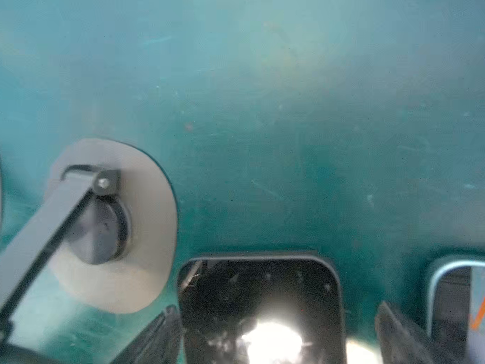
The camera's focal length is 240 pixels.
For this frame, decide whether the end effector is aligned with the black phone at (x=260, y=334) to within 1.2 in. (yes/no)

yes

